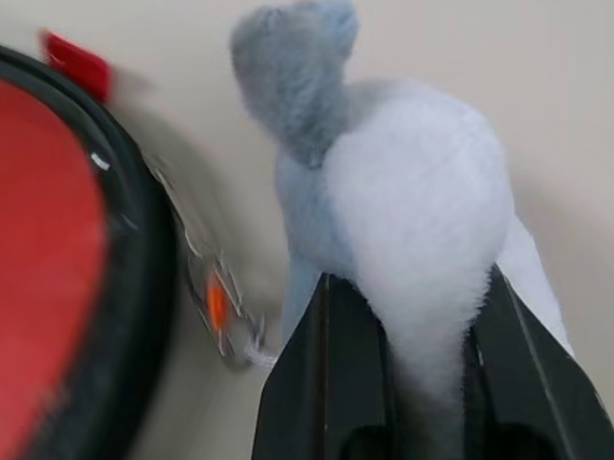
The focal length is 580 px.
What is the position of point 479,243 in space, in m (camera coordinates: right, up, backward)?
(0.021, -0.002, -0.069)

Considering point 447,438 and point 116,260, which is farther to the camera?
point 116,260

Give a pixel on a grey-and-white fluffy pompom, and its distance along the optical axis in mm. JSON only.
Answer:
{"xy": [389, 187], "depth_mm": 70}

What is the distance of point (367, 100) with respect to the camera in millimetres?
79

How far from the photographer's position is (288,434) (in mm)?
61

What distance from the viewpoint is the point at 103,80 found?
0.194 metres

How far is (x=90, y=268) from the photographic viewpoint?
153 millimetres

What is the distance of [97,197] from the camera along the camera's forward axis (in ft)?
0.531

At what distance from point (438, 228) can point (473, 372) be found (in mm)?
17

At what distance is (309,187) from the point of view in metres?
0.080

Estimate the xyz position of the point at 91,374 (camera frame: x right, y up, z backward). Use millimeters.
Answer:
(-51, -34, -141)

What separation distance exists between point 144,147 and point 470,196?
0.142m

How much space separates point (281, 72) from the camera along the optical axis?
0.075m

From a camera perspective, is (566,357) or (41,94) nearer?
(566,357)

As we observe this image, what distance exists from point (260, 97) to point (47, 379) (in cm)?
9.9

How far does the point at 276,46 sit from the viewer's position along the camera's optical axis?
2.95 inches
